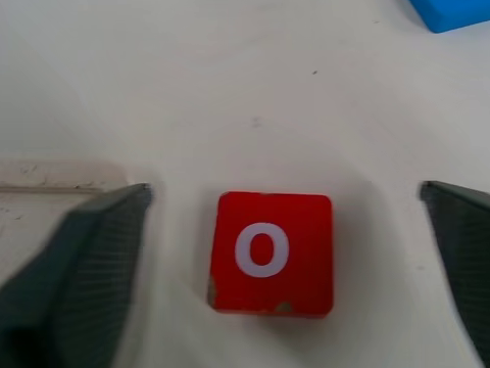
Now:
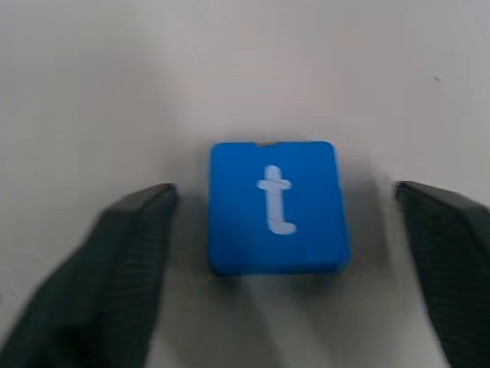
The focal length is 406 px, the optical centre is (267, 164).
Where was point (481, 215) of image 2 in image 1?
on the gripper
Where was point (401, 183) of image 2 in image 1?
on the gripper
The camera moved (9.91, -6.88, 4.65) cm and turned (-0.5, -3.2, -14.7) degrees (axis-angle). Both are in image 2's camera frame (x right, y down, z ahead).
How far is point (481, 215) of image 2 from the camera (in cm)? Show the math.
In image 1: it moves with the camera, so can't triangulate
Depth ≈ 7.3 cm
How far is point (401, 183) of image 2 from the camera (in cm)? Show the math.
In image 1: it moves with the camera, so can't triangulate
Depth ≈ 9.4 cm
